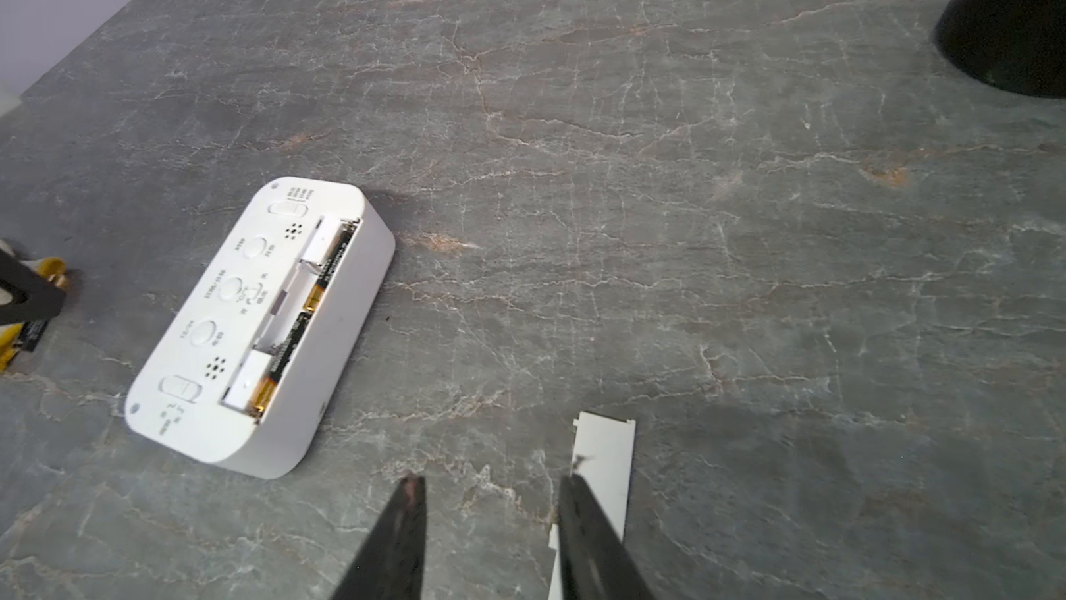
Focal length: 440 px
The white rounded-rectangular plastic alarm measures eight centimetres across.
The range from the camera to the white rounded-rectangular plastic alarm is twenty centimetres.
